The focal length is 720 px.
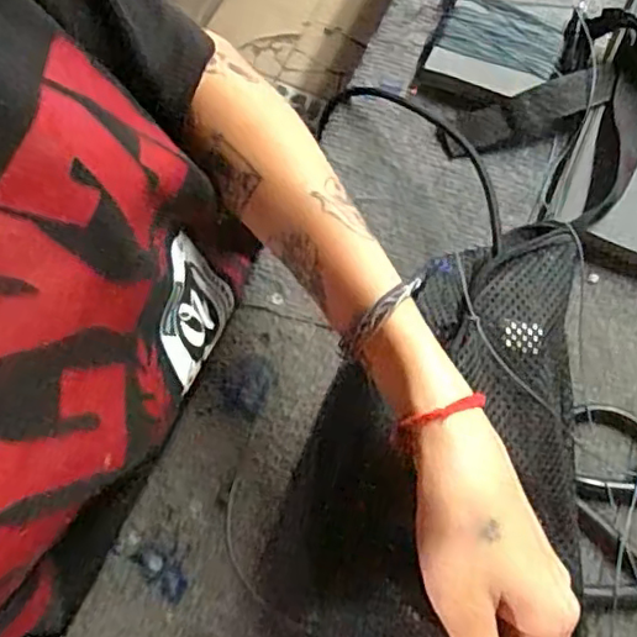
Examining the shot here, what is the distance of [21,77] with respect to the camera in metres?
0.234

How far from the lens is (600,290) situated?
41.4 centimetres

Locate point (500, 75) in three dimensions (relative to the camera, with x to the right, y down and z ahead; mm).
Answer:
(113, -150, 424)

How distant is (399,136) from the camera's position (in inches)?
17.63

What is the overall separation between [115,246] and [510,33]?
292mm

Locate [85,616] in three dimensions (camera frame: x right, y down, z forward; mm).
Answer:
(-120, 154, 406)

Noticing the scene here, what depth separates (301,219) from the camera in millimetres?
321

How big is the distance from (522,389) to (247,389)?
0.536ft

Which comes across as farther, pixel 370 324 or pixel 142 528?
pixel 142 528

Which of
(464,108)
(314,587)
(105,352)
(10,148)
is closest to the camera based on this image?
(10,148)

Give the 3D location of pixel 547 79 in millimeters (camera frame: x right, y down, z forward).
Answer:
(141, -147, 418)

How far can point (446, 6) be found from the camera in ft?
1.504

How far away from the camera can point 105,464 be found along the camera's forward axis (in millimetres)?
292

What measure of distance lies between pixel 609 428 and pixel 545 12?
26.0 centimetres

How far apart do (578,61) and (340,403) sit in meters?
0.255

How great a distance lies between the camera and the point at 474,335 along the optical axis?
1.116ft

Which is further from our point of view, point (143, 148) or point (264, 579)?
point (264, 579)

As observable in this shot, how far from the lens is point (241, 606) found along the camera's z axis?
40.2 cm

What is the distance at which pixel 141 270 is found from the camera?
0.292m

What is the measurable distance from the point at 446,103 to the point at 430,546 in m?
0.281

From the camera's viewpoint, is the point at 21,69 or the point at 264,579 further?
the point at 264,579

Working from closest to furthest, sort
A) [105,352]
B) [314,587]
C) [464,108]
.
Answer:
[105,352], [314,587], [464,108]

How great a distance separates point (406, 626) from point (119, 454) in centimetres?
18.1
